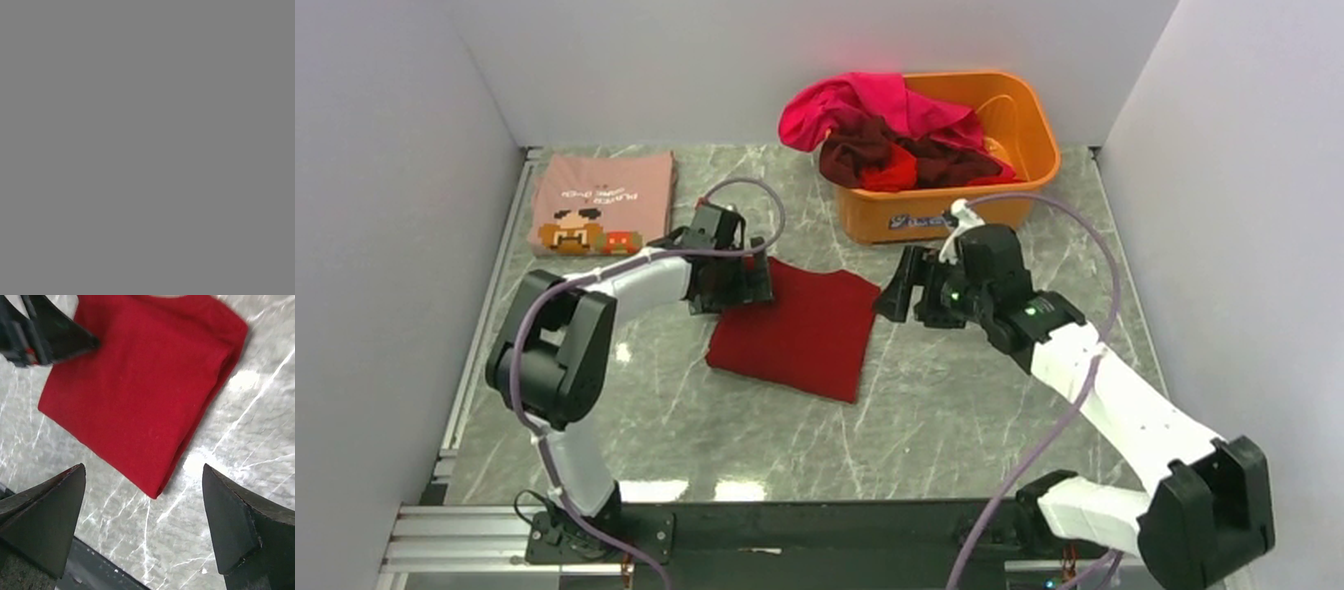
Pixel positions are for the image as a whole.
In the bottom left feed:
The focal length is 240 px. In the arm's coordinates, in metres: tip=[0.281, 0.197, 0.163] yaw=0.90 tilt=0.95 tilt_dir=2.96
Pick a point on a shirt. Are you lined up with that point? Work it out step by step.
Shirt: at (140, 387)
Where the gripper would land if it went straight down: (220, 449)
Error right in the picture ≈ -0.093 m
Error up in the picture ≈ 0.074 m
Picture right, in the arm's axes = (cos(yaw), sin(yaw)) = (cos(0.90), sin(0.90)) = (0.622, 0.783)
Picture up, in the arm's axes = (-sin(yaw), cos(yaw)) = (-0.783, 0.622)
Move = error right × picture right + error up × picture up = -0.093 × (0.622, 0.783) + 0.074 × (-0.783, 0.622) = (-0.116, -0.027) m
Target = tip + move = (0.281, 0.197) + (-0.116, -0.027) = (0.165, 0.170) m
Distance to move = √((-0.116)² + (-0.027)²) = 0.119 m
Lined up (within 0.02 m)? 0.119 ≥ 0.02, so no
